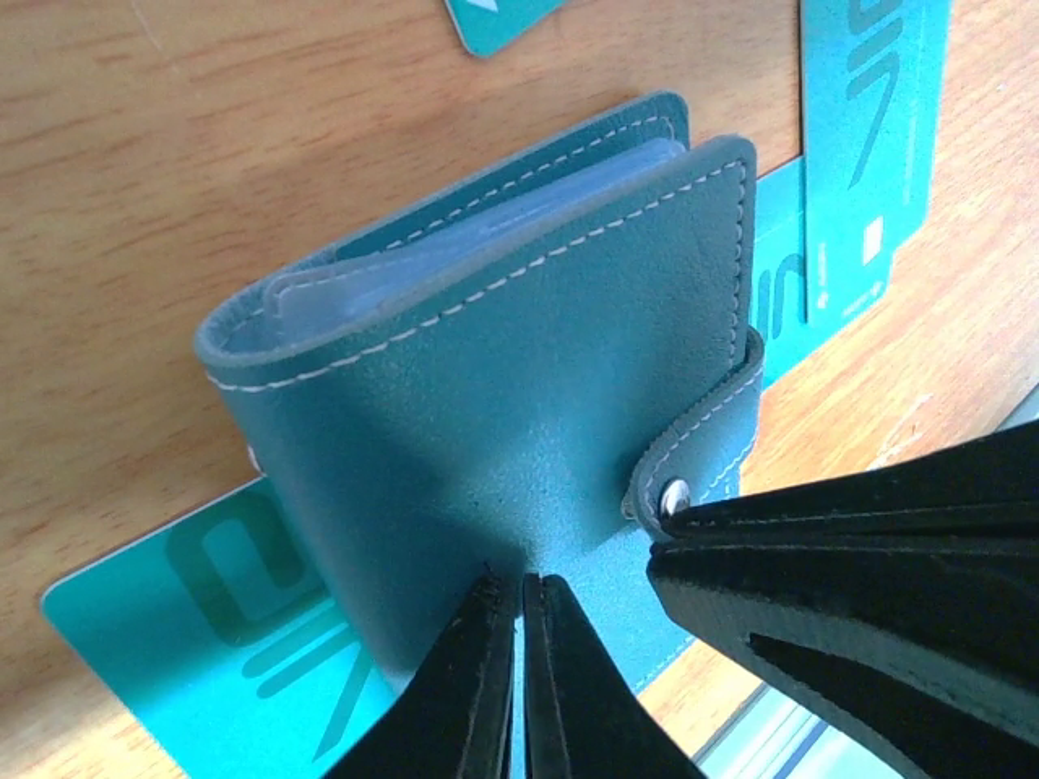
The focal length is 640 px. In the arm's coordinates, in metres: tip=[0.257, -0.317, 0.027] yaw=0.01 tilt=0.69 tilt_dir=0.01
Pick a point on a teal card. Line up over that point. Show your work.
Teal card: pixel (489, 25)
Spot straight below the gripper: (518, 609)
Error right in the picture ≈ 0.007 m, ignoring height (the point only appears left of the landing spot because of the viewpoint)
Error up in the picture ≈ 0.078 m
Picture right, in the arm's axes = (cos(yaw), sin(yaw)) = (cos(0.01), sin(0.01)) = (1.000, 0.010)
Picture up, in the arm's axes = (-sin(yaw), cos(yaw)) = (-0.010, 1.000)
Move = error right · picture right + error up · picture up = 0.007 · (1.000, 0.010) + 0.078 · (-0.010, 1.000) = (0.006, 0.078) m
New position = tip + move = (0.257, -0.317) + (0.006, 0.078) = (0.263, -0.239) m
Distance to move = √(0.006² + 0.078²) = 0.078 m
Lined up already (within 0.02 m)? 0.078 ≥ 0.02, so no
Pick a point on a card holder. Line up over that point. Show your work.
Card holder: pixel (463, 398)
Spot straight below the gripper: (518, 609)
Error right in the picture ≈ -0.009 m
Error up in the picture ≈ 0.039 m
Picture right, in the arm's axes = (cos(yaw), sin(yaw)) = (cos(0.01), sin(0.01)) = (1.000, 0.010)
Picture up, in the arm's axes = (-sin(yaw), cos(yaw)) = (-0.010, 1.000)
Move = error right · picture right + error up · picture up = -0.009 · (1.000, 0.010) + 0.039 · (-0.010, 1.000) = (-0.009, 0.039) m
New position = tip + move = (0.257, -0.317) + (-0.009, 0.039) = (0.248, -0.278) m
Distance to move = √((-0.009)² + 0.039²) = 0.040 m
Lined up already (within 0.02 m)? 0.040 ≥ 0.02, so no
